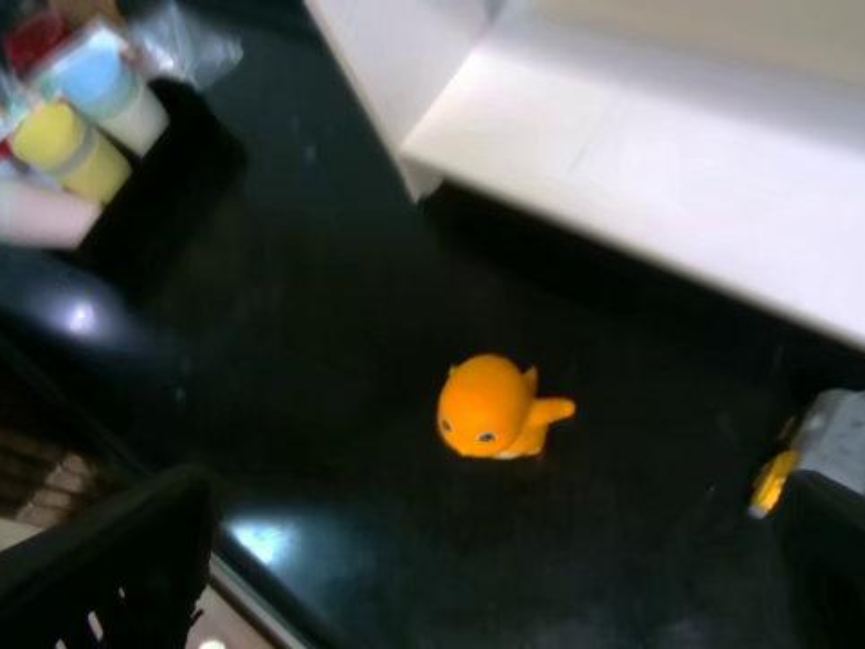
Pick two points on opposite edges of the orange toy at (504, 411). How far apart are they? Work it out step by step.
True size ≈ 6.3 cm
Edges: (489, 456), (518, 370)
Size in pixels = √((518 − 489)² + (456 − 370)²) = 91 px
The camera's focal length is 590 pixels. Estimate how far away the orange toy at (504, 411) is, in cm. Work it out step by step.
Depth = focal length × true size ÷ size in pixels = 590 × 6.3 ÷ 91 = 40.8 cm
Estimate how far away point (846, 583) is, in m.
0.079
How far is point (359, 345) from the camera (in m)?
0.561
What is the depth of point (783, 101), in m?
0.451
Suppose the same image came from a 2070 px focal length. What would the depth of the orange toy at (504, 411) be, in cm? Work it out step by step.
Depth = focal length × true size ÷ size in pixels = 2070 × 6.3 ÷ 91 = 143.3 cm
